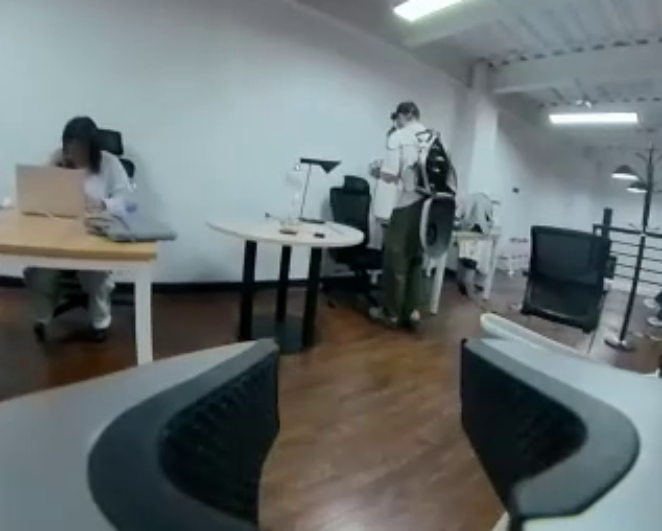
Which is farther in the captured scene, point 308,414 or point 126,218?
point 308,414

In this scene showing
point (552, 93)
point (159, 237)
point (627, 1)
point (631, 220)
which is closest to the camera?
point (159, 237)

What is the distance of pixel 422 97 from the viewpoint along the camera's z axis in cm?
310.3

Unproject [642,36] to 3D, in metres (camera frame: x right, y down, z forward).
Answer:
(3.007, -2.056, 1.650)

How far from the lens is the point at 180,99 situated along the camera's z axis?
6.529 ft

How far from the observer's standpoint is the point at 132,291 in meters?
2.272

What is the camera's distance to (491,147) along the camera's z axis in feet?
11.955

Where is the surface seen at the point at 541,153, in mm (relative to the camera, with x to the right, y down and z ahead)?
(3708, -1845, 4566)

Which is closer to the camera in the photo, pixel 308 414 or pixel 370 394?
pixel 308 414

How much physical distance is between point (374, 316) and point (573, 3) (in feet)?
10.593

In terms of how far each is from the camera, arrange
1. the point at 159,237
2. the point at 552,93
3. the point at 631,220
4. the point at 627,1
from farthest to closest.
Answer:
the point at 631,220, the point at 552,93, the point at 627,1, the point at 159,237

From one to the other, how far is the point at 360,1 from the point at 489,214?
243.5 cm

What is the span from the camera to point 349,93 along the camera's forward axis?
2.644m

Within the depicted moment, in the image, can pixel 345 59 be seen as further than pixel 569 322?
Yes

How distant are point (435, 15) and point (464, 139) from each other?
167.8 cm

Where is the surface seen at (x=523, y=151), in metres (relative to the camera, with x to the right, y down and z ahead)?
(3.107, -1.749, 4.296)

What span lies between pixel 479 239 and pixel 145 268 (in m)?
2.717

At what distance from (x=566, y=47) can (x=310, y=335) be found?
3850mm

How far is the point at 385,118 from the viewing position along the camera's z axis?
293.3 centimetres

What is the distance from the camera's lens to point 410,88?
9.760ft

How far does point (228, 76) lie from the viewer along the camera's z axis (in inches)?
82.28

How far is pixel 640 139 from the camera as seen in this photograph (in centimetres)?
359.3

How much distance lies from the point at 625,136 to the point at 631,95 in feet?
4.096
